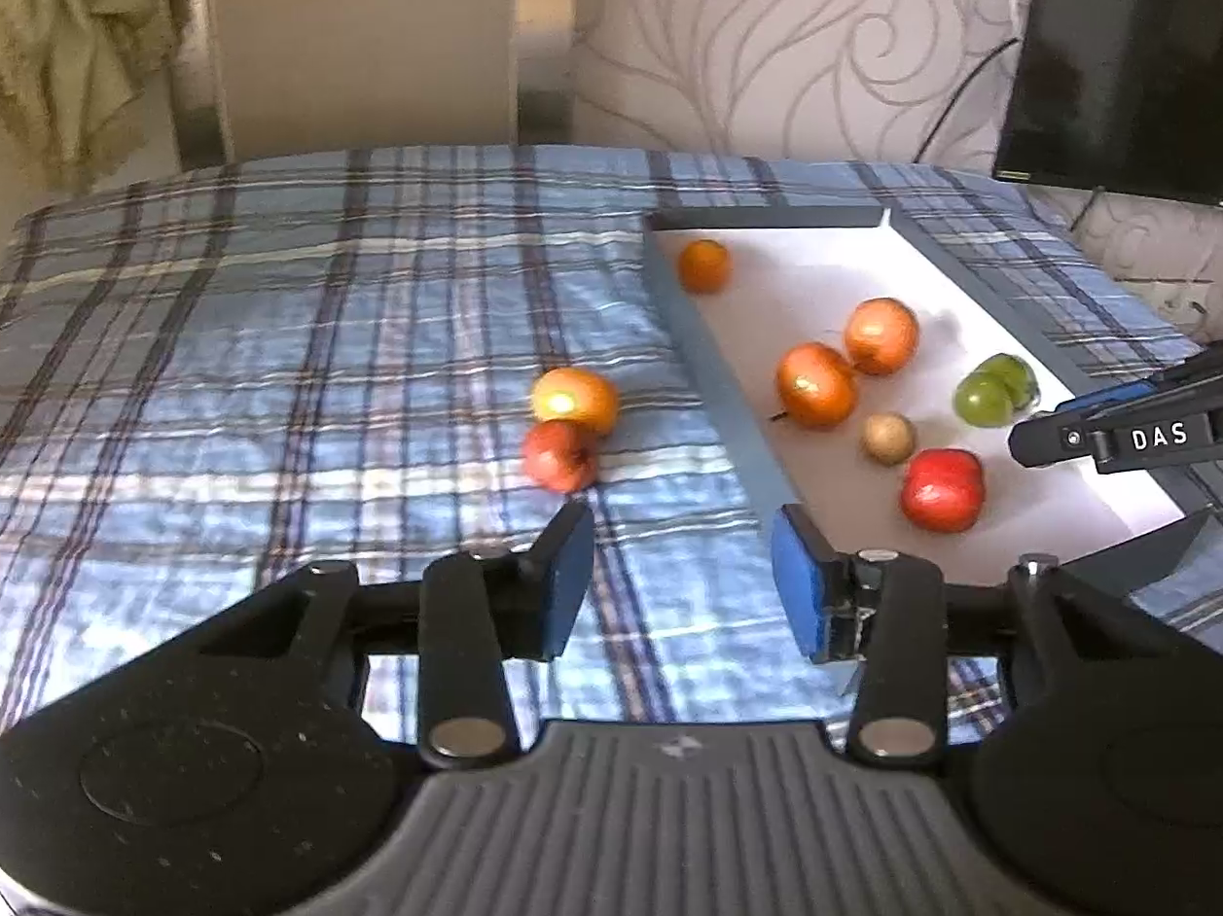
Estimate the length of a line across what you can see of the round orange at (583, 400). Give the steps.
True size ≈ 3.9 cm
Endpoints: (532, 388), (618, 408)
Apparent size = √((618 - 532)² + (408 - 388)²) = 88 px
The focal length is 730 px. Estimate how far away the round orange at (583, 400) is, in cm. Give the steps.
Distance from the camera = focal length · true size / apparent size = 730 · 3.9 / 88 = 32.4 cm
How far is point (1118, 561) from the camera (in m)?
0.23
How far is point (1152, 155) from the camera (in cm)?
76.7
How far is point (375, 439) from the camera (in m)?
0.31
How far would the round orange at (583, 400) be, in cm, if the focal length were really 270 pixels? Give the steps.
Distance from the camera = focal length · true size / apparent size = 270 · 3.9 / 88 = 12.0 cm
